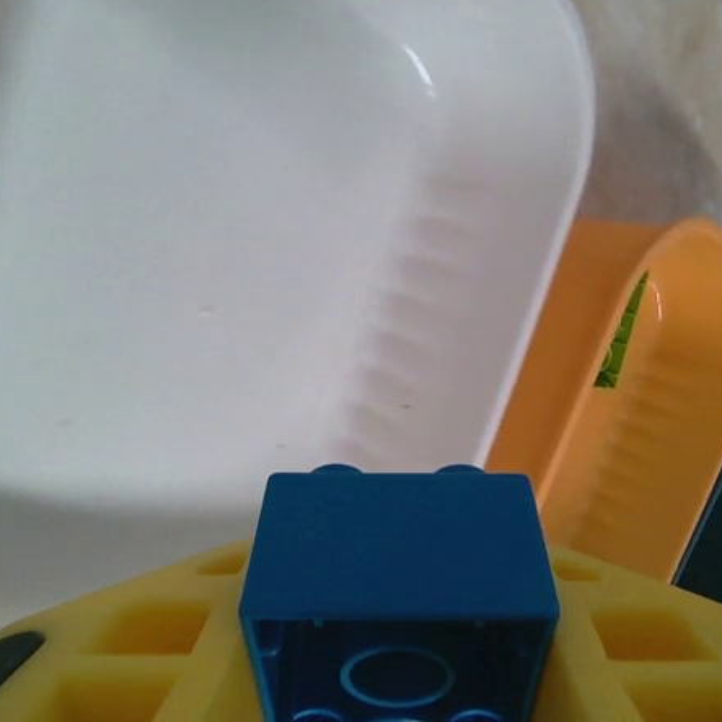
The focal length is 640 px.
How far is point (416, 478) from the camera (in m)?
0.07
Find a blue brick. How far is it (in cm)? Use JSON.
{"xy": [400, 600], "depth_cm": 6.2}
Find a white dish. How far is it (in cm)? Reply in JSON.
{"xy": [248, 196], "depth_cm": 20.2}
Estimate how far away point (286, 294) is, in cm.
22.2
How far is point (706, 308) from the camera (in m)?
0.34
